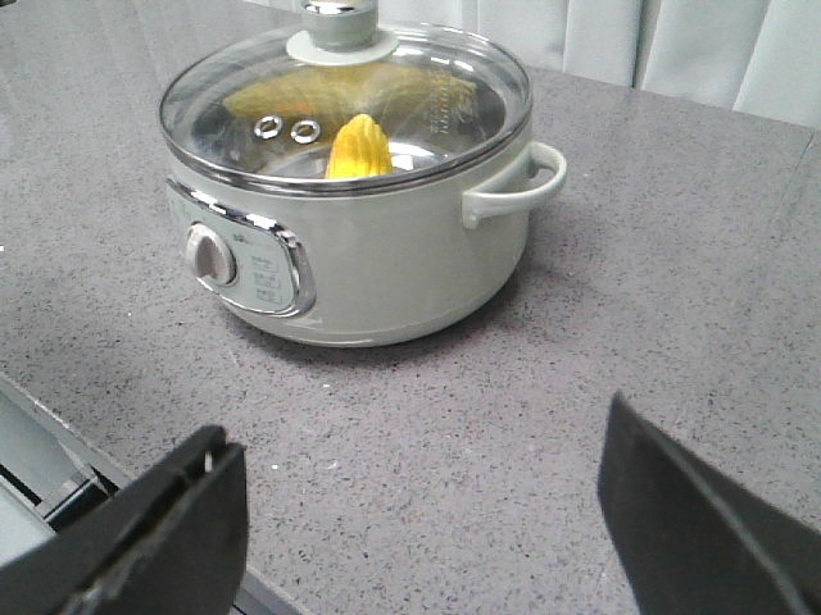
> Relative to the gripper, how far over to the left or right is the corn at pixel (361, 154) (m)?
Left 0.036 m
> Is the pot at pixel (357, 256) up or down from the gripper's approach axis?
Down
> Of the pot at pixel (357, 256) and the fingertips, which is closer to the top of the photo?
The pot at pixel (357, 256)
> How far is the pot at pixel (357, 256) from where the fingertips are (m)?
0.241 m
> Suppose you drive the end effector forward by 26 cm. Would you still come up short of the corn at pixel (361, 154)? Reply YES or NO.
YES
